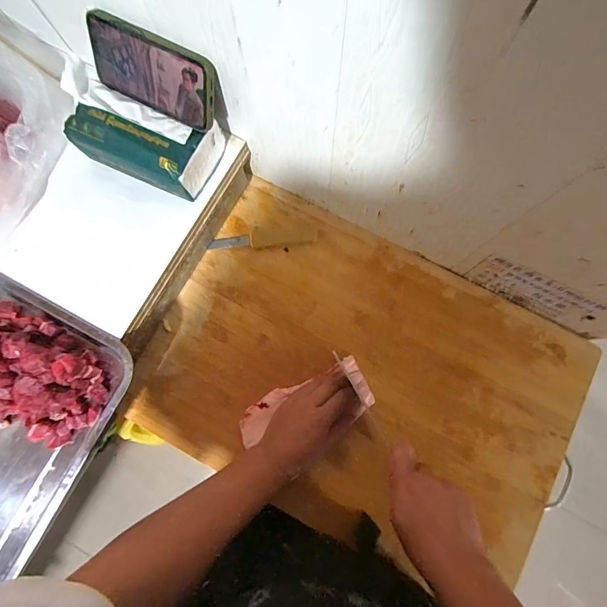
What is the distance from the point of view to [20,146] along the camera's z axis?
452 mm

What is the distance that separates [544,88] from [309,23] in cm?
16.6

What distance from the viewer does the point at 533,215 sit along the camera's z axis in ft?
1.071

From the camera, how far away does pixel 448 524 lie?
328 millimetres

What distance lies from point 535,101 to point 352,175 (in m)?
0.211

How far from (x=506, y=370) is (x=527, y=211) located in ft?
0.842

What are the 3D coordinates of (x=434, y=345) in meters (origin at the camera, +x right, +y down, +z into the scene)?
(0.183, 0.058, 0.507)

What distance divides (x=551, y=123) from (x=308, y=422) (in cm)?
36.6

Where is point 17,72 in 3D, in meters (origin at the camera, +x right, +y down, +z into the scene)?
(-0.343, -0.278, 0.453)

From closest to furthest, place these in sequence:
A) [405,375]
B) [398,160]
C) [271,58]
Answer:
[271,58], [398,160], [405,375]

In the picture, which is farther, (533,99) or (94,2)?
(94,2)

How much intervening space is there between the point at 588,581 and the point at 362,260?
1.510 meters

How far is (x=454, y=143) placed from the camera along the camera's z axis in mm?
296

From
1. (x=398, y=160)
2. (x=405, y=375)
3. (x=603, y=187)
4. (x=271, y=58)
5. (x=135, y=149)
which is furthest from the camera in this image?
(x=405, y=375)

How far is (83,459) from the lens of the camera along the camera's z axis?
0.426 meters

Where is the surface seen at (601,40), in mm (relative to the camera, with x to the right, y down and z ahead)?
(161, -141, 189)

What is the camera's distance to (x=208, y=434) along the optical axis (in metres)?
0.501

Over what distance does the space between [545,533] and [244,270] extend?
155.0 centimetres

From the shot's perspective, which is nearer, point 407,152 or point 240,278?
point 407,152

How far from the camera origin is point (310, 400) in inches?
17.93

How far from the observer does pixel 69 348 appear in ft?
1.458

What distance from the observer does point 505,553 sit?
45.1 cm

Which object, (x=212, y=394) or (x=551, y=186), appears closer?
(x=551, y=186)
